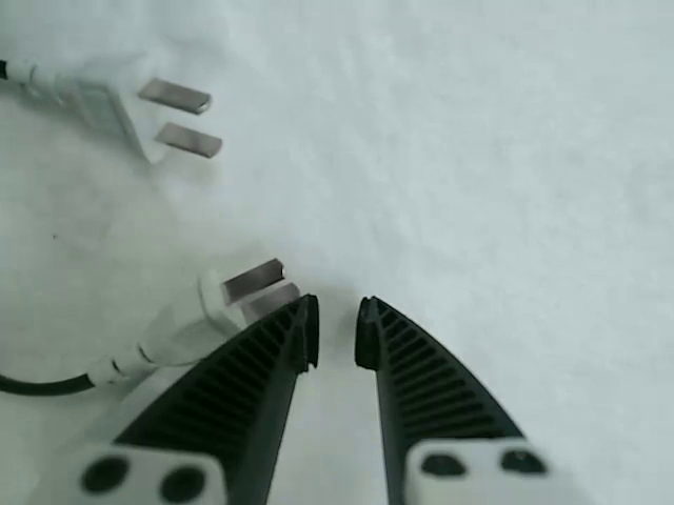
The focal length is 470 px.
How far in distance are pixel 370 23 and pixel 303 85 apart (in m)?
0.026

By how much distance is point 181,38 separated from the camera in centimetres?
13.7

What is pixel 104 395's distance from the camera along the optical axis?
147 mm

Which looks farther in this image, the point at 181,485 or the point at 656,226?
the point at 656,226

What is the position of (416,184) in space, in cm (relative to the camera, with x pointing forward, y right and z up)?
(14.4, 2.1, 2.1)

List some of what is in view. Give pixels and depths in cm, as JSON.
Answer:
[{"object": "plugs", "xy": [177, 96], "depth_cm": 12.4}]

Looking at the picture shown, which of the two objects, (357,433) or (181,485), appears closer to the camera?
(181,485)

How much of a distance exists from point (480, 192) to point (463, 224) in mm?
11

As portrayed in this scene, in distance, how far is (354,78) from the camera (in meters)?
0.140

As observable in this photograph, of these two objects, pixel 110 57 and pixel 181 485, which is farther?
pixel 110 57

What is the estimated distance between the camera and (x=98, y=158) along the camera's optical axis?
5.53 inches

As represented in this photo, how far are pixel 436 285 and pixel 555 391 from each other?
0.052m

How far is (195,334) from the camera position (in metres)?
0.128

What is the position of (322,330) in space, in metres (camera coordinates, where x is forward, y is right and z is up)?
(0.148, -0.007, -0.024)

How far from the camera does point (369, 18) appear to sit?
0.137 m

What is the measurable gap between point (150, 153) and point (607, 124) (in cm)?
13.4

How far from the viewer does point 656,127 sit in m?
0.141

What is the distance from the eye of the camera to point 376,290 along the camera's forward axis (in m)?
0.147
